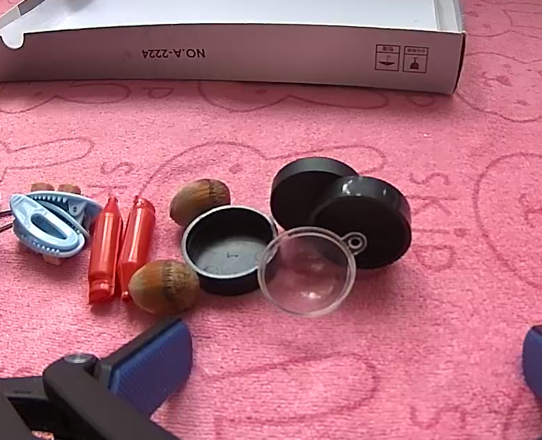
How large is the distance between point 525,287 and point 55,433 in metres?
0.155

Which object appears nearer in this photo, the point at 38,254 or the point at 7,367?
the point at 7,367

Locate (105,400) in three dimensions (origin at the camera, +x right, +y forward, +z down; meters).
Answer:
(-0.028, 0.079, 0.029)

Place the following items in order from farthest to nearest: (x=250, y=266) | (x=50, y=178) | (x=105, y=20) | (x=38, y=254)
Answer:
(x=105, y=20) → (x=50, y=178) → (x=38, y=254) → (x=250, y=266)

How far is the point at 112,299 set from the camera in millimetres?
182

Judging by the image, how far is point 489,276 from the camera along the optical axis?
0.174 metres

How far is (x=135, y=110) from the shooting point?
27.2 centimetres

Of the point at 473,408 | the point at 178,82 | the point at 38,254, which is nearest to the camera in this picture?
the point at 473,408

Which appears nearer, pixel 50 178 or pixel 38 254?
pixel 38 254

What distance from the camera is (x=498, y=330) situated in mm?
158

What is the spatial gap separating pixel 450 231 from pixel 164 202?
11.7 centimetres

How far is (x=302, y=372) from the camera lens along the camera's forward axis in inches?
6.16

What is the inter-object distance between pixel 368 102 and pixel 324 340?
0.465 ft

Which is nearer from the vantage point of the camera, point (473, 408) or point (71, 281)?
point (473, 408)

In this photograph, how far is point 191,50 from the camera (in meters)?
0.273

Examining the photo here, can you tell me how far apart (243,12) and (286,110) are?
0.138 m

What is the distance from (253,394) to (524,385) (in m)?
0.082

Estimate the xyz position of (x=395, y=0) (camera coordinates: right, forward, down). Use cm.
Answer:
(9.0, 36.1, -16.6)

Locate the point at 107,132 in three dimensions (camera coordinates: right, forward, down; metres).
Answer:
(-0.085, 0.258, -0.044)

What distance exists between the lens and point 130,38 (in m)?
0.275

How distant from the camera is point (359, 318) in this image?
0.169 metres

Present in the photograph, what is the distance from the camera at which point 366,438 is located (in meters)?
0.138

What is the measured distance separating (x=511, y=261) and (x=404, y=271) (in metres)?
0.041
